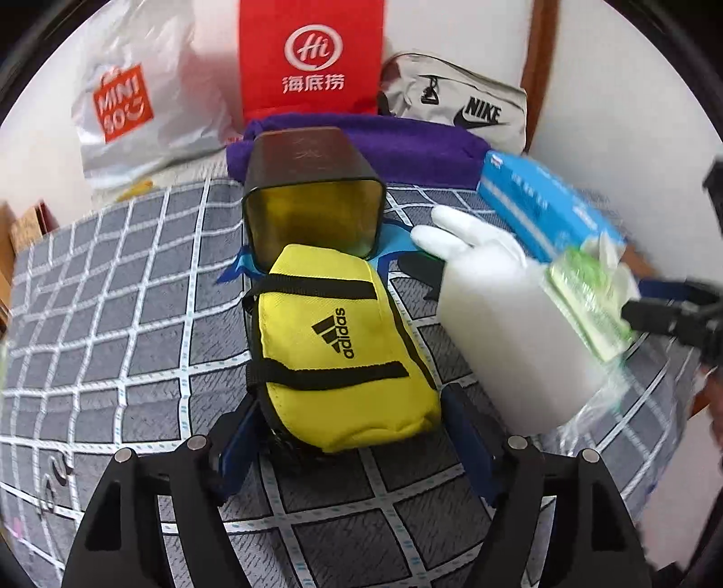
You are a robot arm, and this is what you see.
| estimated depth of the dark tin box at pixel (312, 199) | 0.138m |
| the surface at (447, 212) to the surface at (330, 391) depth separation | 0.069m |
| range to the surface at (292, 472) | 0.096m |
